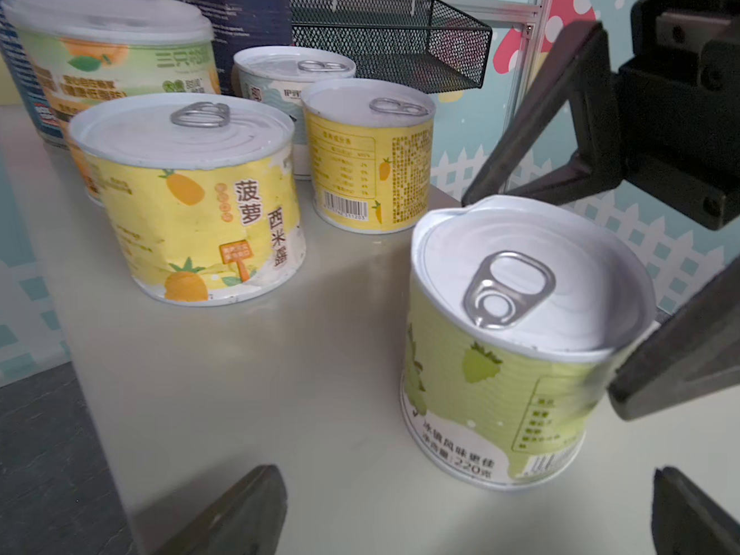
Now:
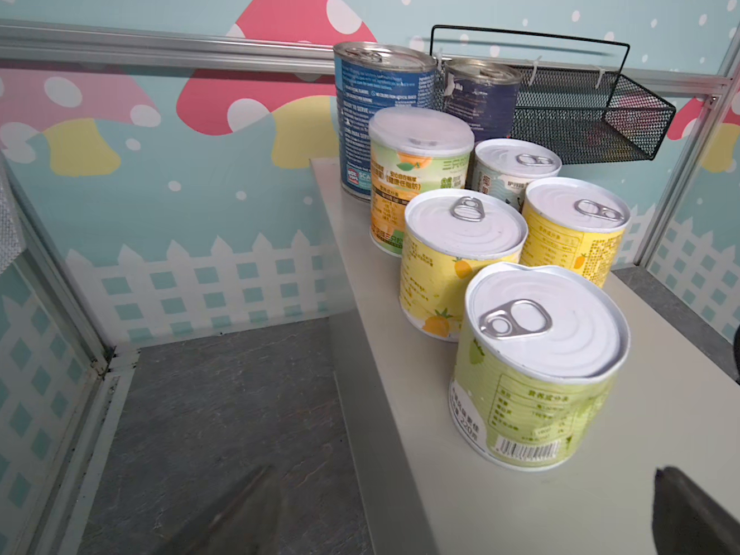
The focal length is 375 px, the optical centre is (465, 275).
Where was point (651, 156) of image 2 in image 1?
[479, 83]
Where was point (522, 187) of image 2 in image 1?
[302, 94]
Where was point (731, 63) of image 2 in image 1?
out of view
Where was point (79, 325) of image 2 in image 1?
out of view
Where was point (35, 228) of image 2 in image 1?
out of view
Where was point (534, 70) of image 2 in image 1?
out of view
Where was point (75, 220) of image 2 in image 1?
out of view
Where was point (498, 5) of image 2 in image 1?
out of view
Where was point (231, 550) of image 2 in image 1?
on the gripper
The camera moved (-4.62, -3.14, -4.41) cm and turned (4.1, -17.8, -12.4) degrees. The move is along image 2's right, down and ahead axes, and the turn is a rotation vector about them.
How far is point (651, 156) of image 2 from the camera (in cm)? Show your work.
In image 1: (479, 83)
Lens distortion: small, but non-square pixels can throw off triangulation
Estimated depth ≈ 63.3 cm
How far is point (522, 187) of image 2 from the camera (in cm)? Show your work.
In image 1: (302, 94)
Lens distortion: small, but non-square pixels can throw off triangulation
Estimated depth ≈ 29.8 cm
